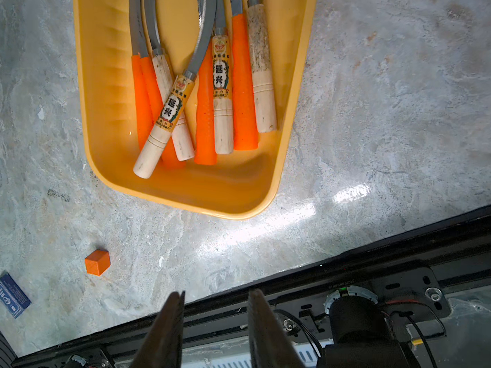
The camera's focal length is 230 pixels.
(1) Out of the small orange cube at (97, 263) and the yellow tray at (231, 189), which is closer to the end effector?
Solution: yellow tray
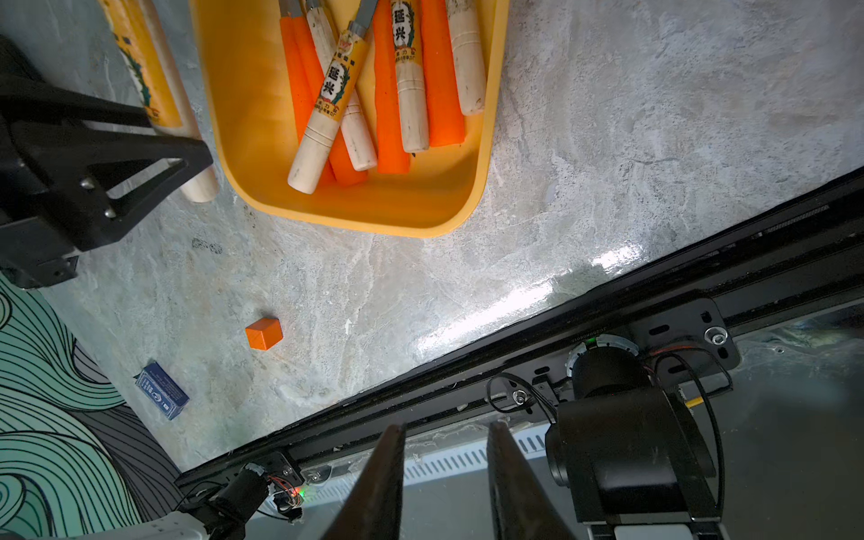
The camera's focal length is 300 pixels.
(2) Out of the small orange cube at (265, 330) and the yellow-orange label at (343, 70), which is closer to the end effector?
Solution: yellow-orange label
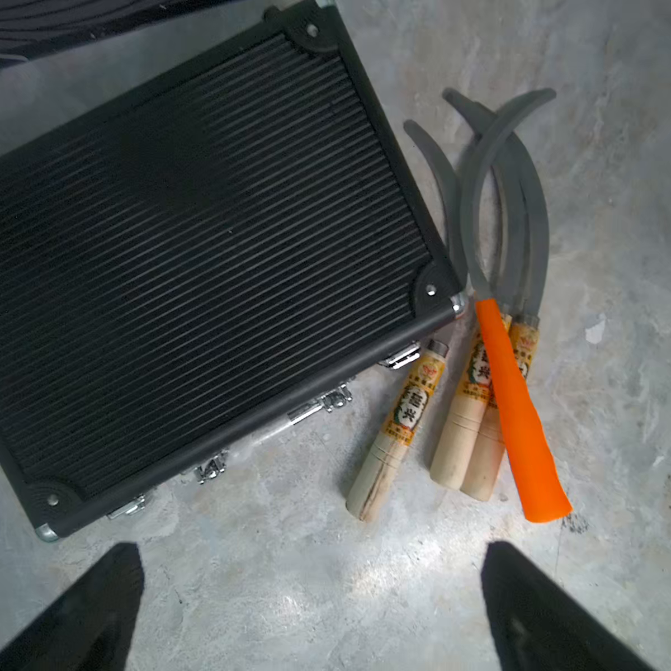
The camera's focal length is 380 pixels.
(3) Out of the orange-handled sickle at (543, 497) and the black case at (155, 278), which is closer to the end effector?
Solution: black case
